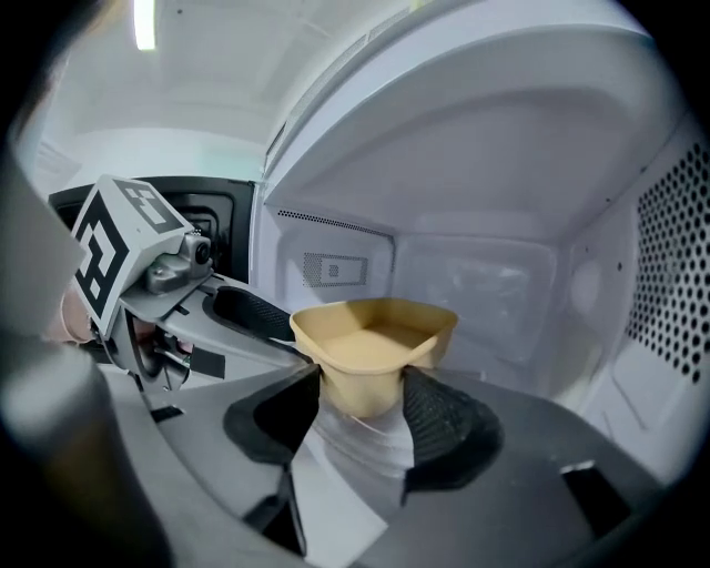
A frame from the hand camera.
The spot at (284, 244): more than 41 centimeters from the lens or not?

Nope

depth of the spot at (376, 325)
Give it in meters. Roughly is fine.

Approximately 0.19 meters

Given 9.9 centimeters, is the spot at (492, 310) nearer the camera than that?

Nope

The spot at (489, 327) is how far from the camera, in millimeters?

Approximately 218 millimeters

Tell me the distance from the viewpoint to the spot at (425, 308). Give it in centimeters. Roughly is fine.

Approximately 16 centimeters

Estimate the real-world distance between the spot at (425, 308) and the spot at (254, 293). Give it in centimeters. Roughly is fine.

Approximately 17 centimeters

